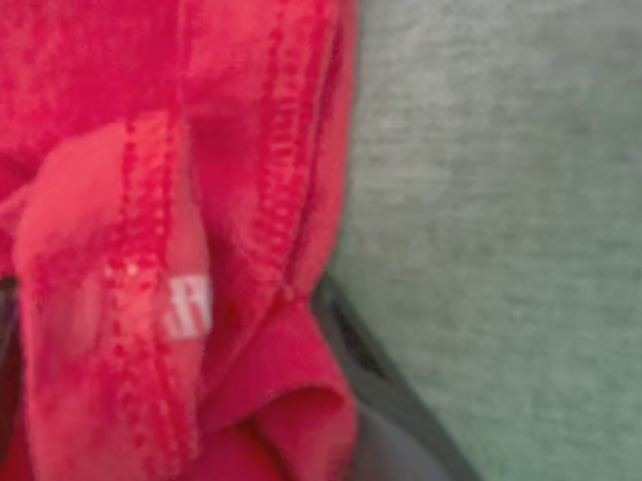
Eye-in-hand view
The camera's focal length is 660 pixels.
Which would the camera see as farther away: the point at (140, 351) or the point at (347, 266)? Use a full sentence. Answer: Of the point at (140, 351) and the point at (347, 266), the one with the larger depth is the point at (347, 266).
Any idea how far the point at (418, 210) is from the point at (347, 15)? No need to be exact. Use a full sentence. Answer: The estimated distance from the point at (347, 15) to the point at (418, 210) is 3 cm.
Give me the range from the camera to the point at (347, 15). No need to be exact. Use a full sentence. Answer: The distance between the lens and the point at (347, 15) is 8 cm.
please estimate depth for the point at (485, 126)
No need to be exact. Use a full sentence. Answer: The point at (485, 126) lies at roughly 9 cm from the camera.
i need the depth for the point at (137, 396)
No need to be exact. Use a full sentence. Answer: The range from the camera to the point at (137, 396) is 7 cm.
